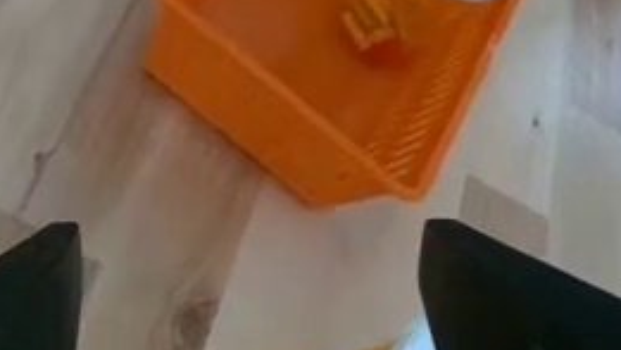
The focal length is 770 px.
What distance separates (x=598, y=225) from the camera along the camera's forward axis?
0.388m

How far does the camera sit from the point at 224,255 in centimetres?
28.0

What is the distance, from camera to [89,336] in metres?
0.244

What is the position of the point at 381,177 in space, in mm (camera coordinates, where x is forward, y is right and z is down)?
(255, 22, 0)

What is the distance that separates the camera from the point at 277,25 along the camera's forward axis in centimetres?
33.3

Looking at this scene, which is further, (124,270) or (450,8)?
(450,8)

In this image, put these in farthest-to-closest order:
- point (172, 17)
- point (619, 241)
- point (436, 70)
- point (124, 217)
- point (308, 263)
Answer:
point (619, 241)
point (436, 70)
point (308, 263)
point (124, 217)
point (172, 17)

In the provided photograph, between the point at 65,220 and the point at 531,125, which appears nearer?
the point at 65,220

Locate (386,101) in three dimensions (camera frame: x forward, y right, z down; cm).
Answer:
(34.0, 3.1, -3.2)

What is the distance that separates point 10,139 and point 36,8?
2.20 inches

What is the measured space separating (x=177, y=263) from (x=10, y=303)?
0.195 metres

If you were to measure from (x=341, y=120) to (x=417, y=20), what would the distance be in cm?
5.2

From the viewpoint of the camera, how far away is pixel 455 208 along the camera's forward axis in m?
0.346

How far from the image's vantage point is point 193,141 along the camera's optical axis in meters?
0.291

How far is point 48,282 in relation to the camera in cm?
8.5

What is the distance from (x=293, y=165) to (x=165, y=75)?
0.058 metres

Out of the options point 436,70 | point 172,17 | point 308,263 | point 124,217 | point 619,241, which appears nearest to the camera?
point 172,17

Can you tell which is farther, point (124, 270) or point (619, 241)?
point (619, 241)

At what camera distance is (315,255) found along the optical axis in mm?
300

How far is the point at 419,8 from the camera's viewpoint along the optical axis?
319mm

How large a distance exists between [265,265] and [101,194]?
6.6cm

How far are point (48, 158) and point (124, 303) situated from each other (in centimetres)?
5.6

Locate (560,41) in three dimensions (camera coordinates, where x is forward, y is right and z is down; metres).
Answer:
(0.430, 0.130, -0.072)
